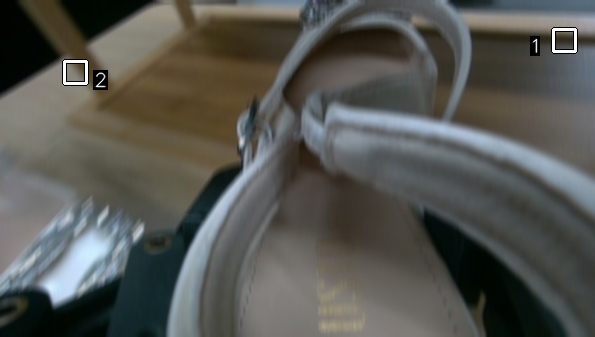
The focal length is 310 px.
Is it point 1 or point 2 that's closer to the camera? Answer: point 1
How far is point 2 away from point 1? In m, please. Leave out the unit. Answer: 0.50
